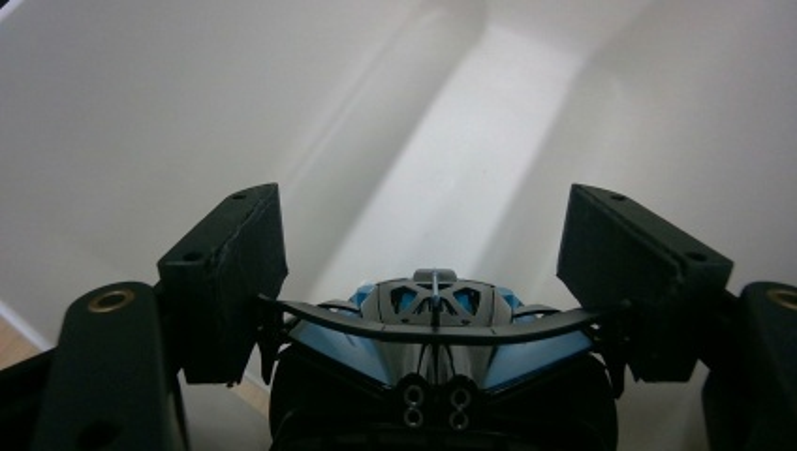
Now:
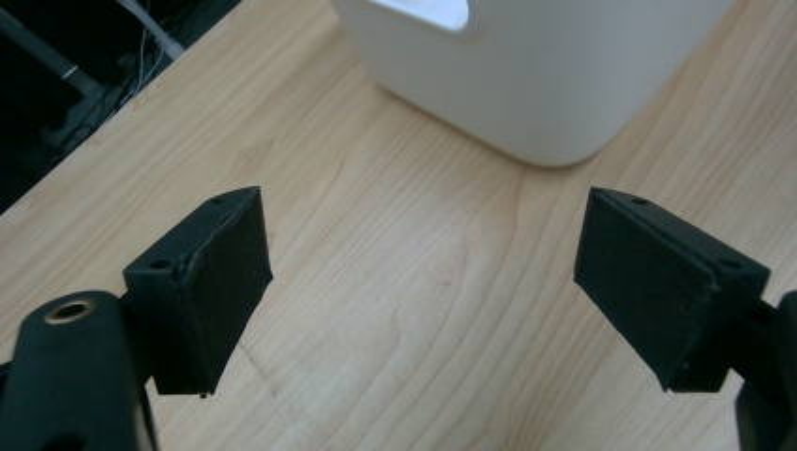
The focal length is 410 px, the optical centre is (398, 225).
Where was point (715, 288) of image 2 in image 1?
on the gripper
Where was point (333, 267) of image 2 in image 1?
out of view
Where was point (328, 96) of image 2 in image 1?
hidden
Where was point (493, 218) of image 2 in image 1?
out of view
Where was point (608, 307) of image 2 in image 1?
on the gripper
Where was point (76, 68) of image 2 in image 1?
out of view
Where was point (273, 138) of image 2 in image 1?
hidden
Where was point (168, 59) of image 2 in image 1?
out of view
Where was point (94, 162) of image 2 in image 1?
out of view
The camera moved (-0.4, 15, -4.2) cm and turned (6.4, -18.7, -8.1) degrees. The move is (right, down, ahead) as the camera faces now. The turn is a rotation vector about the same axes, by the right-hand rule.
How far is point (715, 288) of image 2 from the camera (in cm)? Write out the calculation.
Match in image 1: it moves with the camera, so can't triangulate
Estimated depth ≈ 6.6 cm
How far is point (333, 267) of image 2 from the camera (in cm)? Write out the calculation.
Match in image 1: out of view, so can't triangulate
Estimated depth ≈ 22.6 cm
